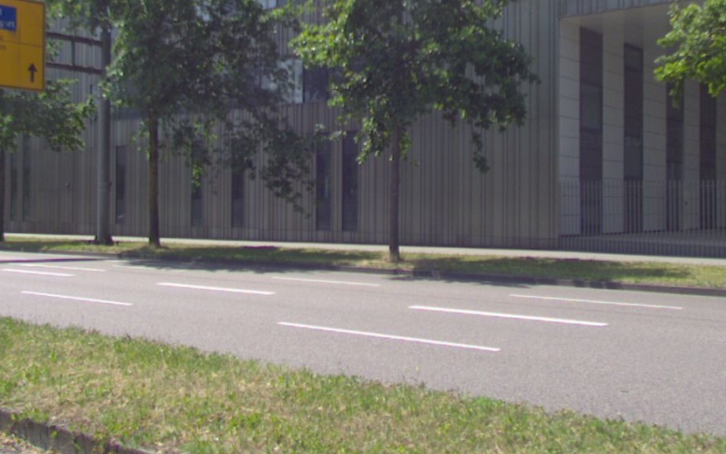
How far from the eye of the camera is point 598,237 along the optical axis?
2965cm

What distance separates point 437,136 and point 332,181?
495 centimetres

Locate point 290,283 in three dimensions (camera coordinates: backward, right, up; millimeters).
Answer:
(-18522, -1546, -1146)

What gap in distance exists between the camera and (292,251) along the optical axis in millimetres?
29761

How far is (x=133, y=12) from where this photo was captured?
28.9 m

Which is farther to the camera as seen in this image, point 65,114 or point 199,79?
point 65,114

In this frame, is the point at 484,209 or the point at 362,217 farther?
the point at 362,217

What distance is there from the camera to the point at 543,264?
23.2 m

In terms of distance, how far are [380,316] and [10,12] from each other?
21.3 m

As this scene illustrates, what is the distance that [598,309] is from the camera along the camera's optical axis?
532 inches

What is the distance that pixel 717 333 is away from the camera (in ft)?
35.4

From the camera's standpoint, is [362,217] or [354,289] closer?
[354,289]

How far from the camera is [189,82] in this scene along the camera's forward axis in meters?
27.5

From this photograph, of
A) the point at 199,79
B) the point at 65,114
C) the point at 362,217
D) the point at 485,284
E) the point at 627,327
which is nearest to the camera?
the point at 627,327

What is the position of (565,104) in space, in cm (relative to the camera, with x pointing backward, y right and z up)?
(-2749, 637, 378)

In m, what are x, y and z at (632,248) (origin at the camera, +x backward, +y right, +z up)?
(-25.87, 7.90, -0.60)

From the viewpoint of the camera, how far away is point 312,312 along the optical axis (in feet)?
40.3

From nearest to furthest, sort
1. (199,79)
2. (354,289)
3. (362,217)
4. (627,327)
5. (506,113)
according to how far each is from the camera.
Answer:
(627,327) < (354,289) < (506,113) < (199,79) < (362,217)

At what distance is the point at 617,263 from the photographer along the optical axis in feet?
73.6

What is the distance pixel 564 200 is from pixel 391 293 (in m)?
12.8

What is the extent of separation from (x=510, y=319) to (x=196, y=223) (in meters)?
27.9

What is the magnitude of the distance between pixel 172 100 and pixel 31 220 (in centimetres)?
1980

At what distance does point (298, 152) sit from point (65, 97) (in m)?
15.9
